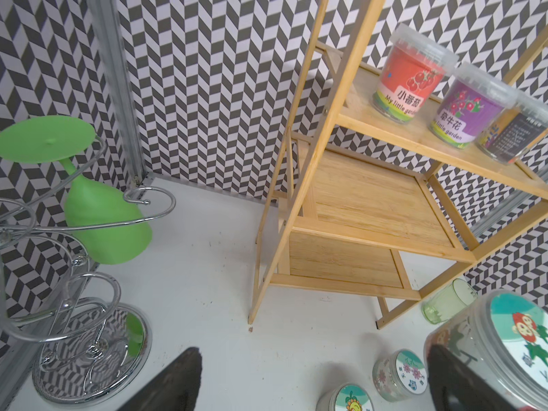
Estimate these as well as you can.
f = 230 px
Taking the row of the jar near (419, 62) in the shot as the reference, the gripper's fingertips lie below it.
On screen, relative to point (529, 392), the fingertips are higher.
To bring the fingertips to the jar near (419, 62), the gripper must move 4.1 inches to the right, 4.5 inches up and 7.3 inches forward.
